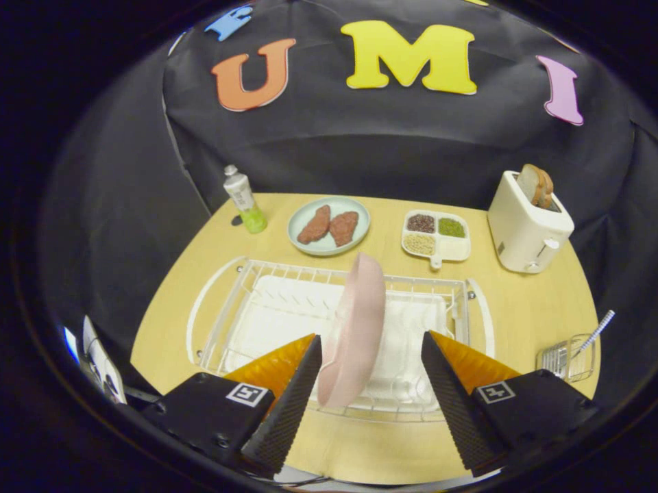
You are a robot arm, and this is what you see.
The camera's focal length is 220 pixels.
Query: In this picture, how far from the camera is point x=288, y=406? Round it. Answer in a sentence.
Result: The estimated depth of point x=288, y=406 from the camera is 0.07 meters.
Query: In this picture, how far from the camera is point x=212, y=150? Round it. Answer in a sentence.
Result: The estimated depth of point x=212, y=150 from the camera is 0.69 meters.
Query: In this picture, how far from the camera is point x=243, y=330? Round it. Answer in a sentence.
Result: The estimated depth of point x=243, y=330 from the camera is 0.38 meters.
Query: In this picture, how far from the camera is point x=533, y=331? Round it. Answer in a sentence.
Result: The estimated depth of point x=533, y=331 from the camera is 0.26 meters.
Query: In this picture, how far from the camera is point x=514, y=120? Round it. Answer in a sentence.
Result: The estimated depth of point x=514, y=120 from the camera is 0.33 meters.
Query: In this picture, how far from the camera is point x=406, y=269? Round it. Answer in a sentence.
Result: The estimated depth of point x=406, y=269 from the camera is 0.43 meters.
